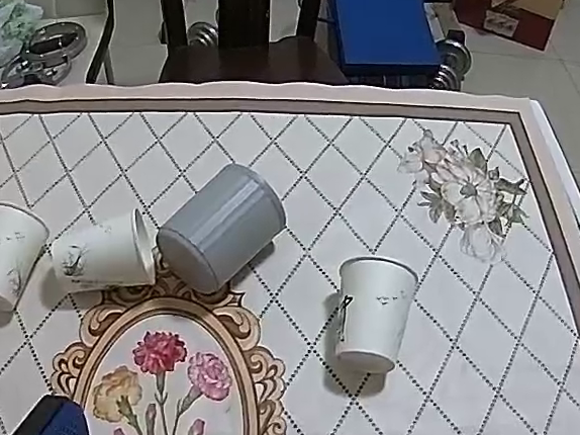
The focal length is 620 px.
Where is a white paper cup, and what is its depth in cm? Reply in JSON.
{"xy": [378, 286], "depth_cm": 56.1}
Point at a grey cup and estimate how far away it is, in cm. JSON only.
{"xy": [231, 218], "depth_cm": 57.5}
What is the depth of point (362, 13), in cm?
185.7
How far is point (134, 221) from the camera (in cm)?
56.4
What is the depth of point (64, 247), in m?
0.551
